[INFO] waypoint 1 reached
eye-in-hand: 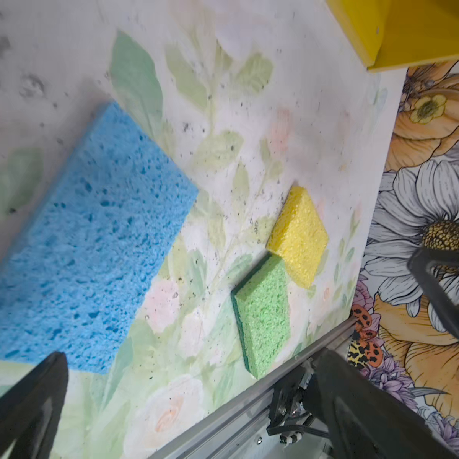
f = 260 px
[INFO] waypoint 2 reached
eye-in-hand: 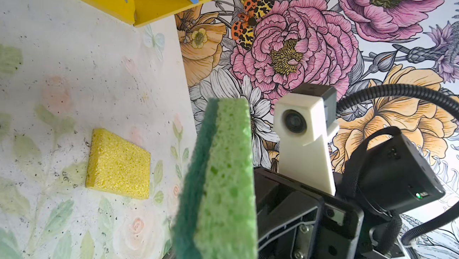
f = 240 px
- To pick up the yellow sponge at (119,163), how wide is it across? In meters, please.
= 0.077
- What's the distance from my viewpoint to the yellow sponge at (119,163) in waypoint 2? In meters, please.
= 0.352
